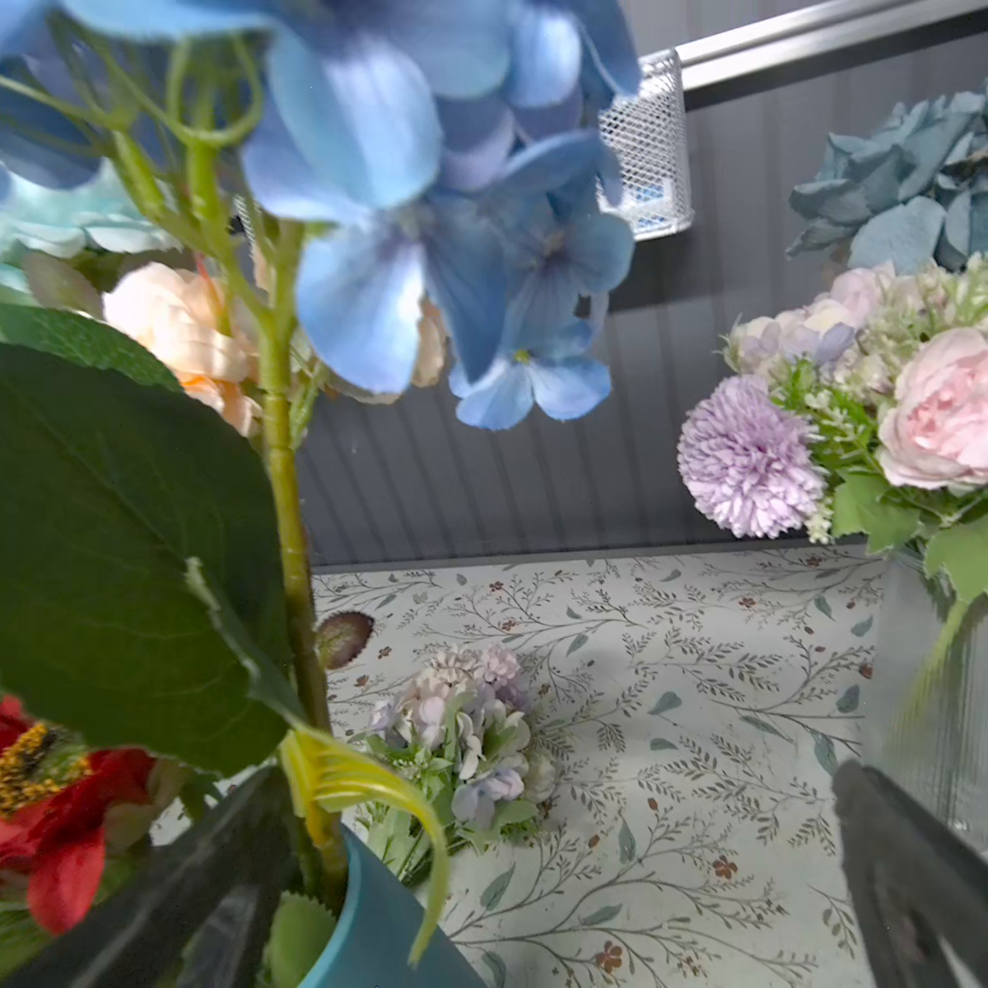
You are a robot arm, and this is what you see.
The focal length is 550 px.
- Would a small leftward shift of the gripper, as seen by the wrist camera, take it toward or away from the blue vase?
- Toward
- From the camera's view, which way should the gripper move to get away from the blue vase: right or left?
- Right
